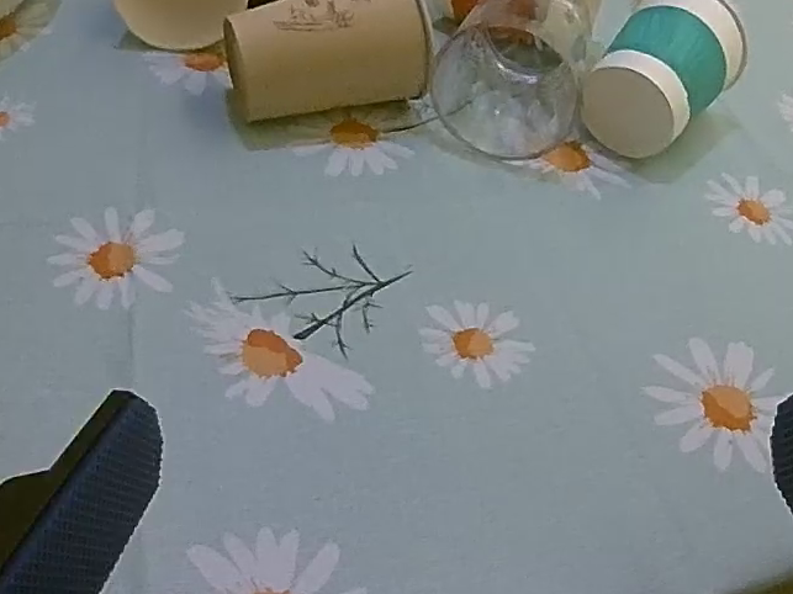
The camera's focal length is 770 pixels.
Does the teal-banded cup @ (677, 53) measure less than 10 cm in width? Return a boolean.
=> true
Left or right: in which direction does the teal-banded cup @ (677, 53) need to move to be horizontally centred, with the camera kept still?
=> left
In image coordinates, is the brown paper cup @ (342, 42) located right or left of the teal-banded cup @ (677, 53)?
=> left
